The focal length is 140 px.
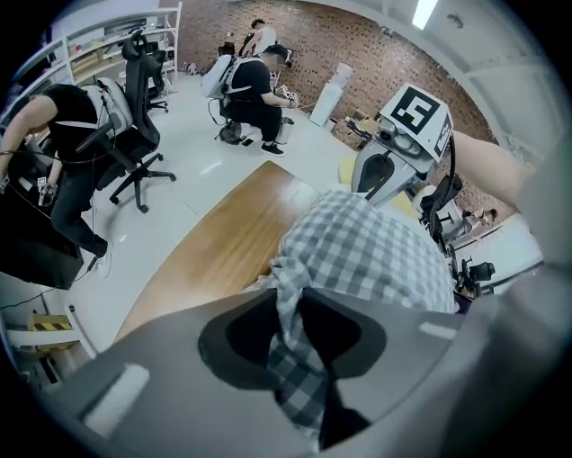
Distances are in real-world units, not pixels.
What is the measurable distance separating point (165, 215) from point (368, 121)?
10.343ft

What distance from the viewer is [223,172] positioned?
1114 mm

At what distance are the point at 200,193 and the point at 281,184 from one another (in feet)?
3.070

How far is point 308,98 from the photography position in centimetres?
209.5

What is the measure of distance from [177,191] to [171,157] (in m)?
0.459

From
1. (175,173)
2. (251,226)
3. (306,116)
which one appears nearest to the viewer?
(251,226)

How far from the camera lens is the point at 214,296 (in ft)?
0.659

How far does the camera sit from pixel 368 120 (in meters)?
1.790

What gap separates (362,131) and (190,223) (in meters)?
2.881

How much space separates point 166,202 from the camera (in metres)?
0.850

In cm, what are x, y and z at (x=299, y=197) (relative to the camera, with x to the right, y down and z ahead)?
(3.3, -8.1, 34.2)

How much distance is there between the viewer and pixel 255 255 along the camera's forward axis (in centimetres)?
25.2

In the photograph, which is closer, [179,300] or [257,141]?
[179,300]

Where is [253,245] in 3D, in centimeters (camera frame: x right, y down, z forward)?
(-6.3, 3.1, 25.7)

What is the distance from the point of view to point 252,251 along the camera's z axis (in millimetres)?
252

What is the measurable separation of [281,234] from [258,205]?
81 mm

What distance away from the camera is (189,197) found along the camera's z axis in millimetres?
928

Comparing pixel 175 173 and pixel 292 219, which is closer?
pixel 292 219

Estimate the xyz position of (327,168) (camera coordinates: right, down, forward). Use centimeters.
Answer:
(54.0, -78.2, 162.6)

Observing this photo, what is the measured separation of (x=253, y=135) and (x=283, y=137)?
0.383 meters

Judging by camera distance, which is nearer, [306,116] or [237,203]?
[237,203]

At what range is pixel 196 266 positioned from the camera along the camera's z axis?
20.9 centimetres

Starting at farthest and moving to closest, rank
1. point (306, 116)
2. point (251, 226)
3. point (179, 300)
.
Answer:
point (306, 116), point (251, 226), point (179, 300)
